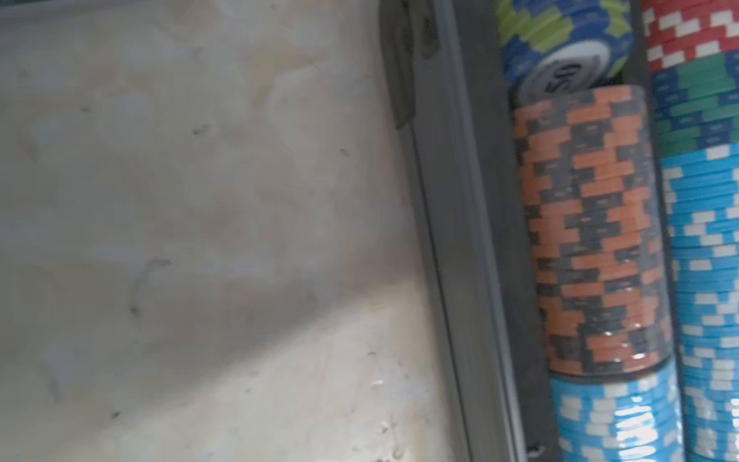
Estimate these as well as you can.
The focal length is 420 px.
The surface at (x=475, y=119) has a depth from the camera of 9.5 cm.
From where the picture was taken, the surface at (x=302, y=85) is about 13.3 cm away.
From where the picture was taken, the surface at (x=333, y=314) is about 14.0 cm away.
